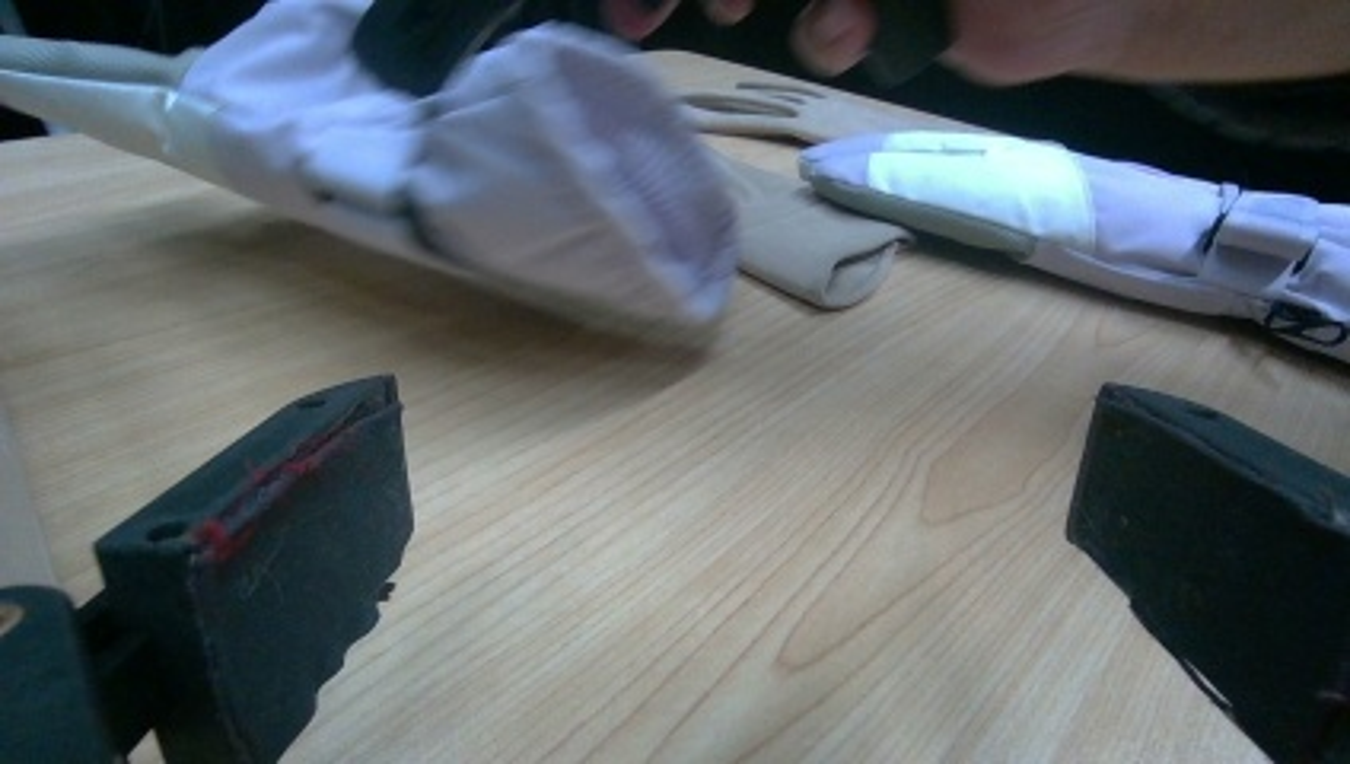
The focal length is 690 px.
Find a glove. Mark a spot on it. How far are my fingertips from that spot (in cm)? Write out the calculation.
Where the fingertips would meet: at (734, 428), depth ≈ 11.4 cm
Glove: at (1192, 246), depth ≈ 25.6 cm
Ahead = object depth − fingertip depth = 25.6 − 11.4 = 14.2 cm
Right of the fingertips ≈ 18.3 cm
Down from the fingertips ≈ -5.8 cm
Total distance = √(ahead² + right² + down²) = √(14.2² + 18.3² + (-5.8)²) = 23.9 cm
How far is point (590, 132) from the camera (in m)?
0.17
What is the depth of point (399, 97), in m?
0.19
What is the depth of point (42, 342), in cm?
22.1
